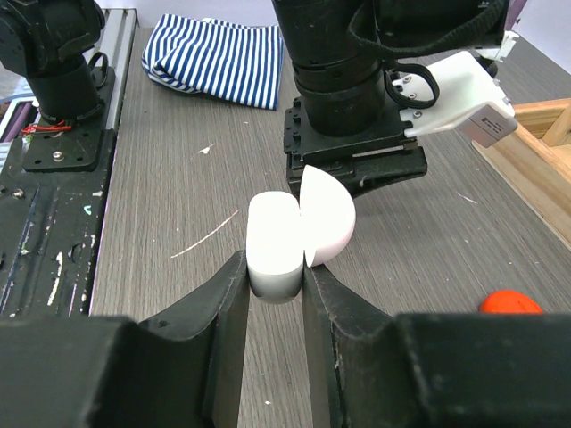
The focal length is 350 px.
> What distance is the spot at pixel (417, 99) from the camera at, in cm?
Around 24.3 centimetres.
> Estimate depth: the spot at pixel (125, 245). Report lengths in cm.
The camera is 31.1 centimetres from the spot at pixel (125, 245).
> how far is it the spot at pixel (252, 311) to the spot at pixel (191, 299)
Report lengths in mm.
I'd say 195 millimetres.
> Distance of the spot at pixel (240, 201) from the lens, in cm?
Roughly 35.3 centimetres.
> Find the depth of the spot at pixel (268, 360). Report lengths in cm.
It's about 25.8 centimetres away.
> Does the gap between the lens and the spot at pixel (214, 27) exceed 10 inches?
Yes.
